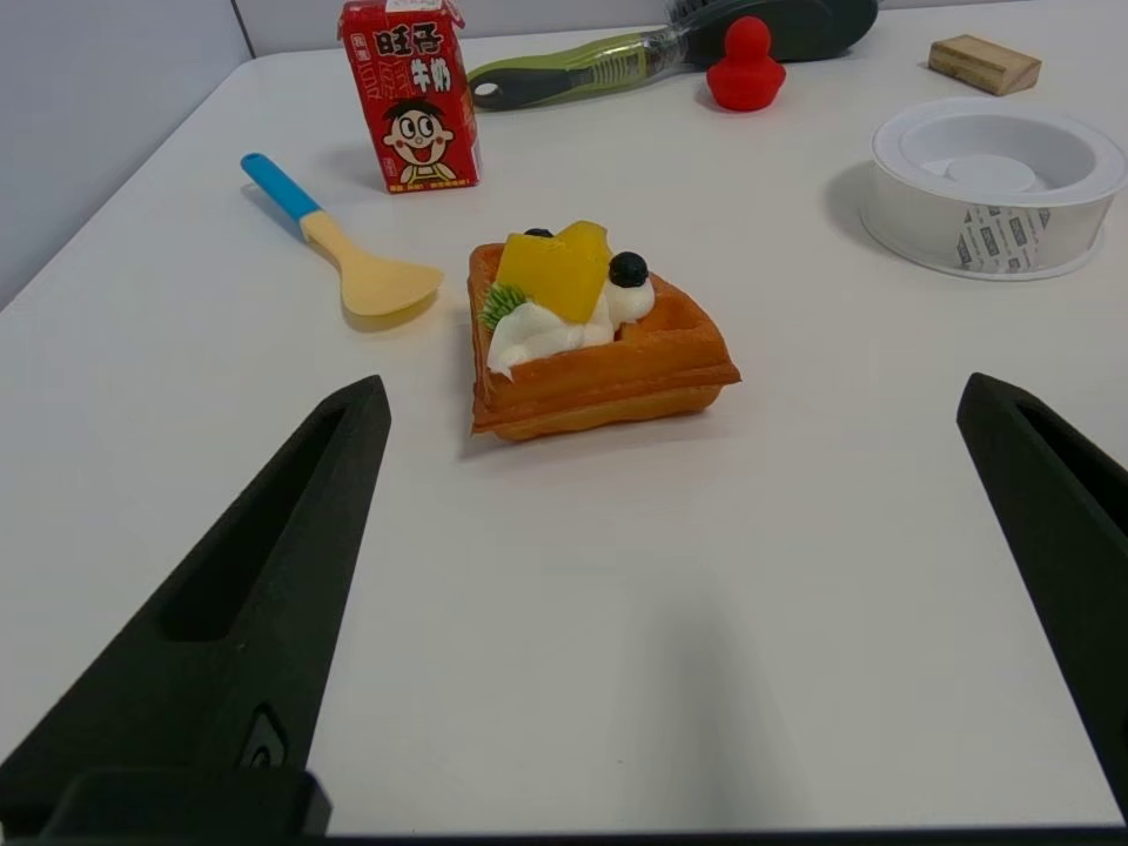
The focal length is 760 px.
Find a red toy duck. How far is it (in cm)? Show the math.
Position in the image: (743, 78)
Edge pixels: (725, 55), (782, 81)
Size in pixels = √((782 - 725)² + (81 - 55)²) = 63 px
Physical size ≈ 3.6 cm
Depth = focal length · physical size / size in pixels = 760 · 3.6 / 63 = 43.4 cm
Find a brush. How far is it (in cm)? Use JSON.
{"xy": [576, 78], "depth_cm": 45.9}
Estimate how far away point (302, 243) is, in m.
0.366
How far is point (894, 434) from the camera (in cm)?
24.7
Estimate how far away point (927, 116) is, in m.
0.350
